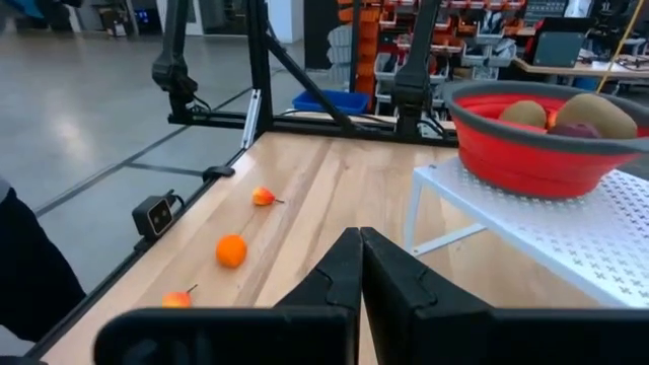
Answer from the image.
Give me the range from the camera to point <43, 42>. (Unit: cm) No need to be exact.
The depth is 535 cm.

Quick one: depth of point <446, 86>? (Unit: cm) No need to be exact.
I'd estimate 40 cm.

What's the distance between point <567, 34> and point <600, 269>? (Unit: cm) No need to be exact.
Straight line: 220 cm.

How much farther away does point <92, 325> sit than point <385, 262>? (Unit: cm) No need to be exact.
Close to 28 cm.

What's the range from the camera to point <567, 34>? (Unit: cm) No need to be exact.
Maybe 186 cm.

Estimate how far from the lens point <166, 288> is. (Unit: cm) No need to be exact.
It's roughly 40 cm from the lens.

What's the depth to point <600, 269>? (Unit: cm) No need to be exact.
Maybe 25 cm.

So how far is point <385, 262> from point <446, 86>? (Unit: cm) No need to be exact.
I'd say 38 cm.

